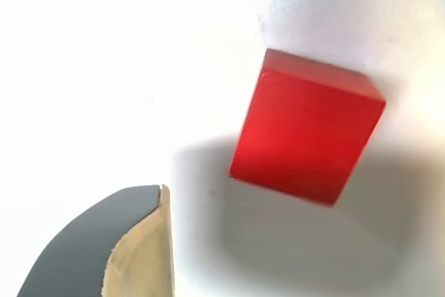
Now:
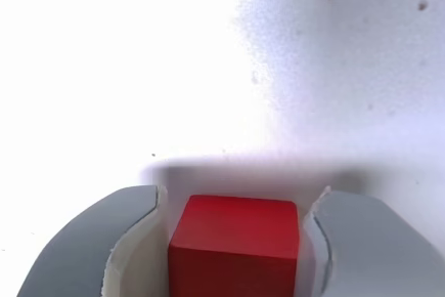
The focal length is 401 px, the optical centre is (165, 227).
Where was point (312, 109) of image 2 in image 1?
out of view
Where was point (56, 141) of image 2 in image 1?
[100, 36]
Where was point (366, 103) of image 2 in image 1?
out of view
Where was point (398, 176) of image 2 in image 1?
[429, 26]
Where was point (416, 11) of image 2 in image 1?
out of view
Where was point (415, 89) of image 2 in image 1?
out of view
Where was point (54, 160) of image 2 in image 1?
[98, 56]
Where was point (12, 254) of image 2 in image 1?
[59, 166]
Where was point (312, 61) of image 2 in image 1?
out of view
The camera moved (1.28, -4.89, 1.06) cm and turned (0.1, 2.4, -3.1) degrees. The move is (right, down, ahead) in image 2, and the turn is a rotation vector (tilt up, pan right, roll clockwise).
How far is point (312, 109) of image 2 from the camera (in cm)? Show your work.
Same point in image 1: out of view, so can't triangulate
Depth by eye ≈ 12.9 cm
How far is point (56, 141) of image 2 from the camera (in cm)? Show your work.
Same point in image 1: (100, 36)
Lens distortion: small
With the camera's turn undone = (100, 36) rotated by (-0.1, -2.4, 3.1) degrees = (93, 32)
Disparity in y = 32 − 141 = -109 px
Pixels from centre = 32 − 227 = -195 px
Depth = (focal length × move down − pixels from centre × move ahead) ÷ disparity = (401 × (-4.89) − (-195) × 1.06) ÷ (-109) = (-1960.89 − (-206.7)) ÷ (-109) = -1754.19 ÷ (-109) = 16.1 cm
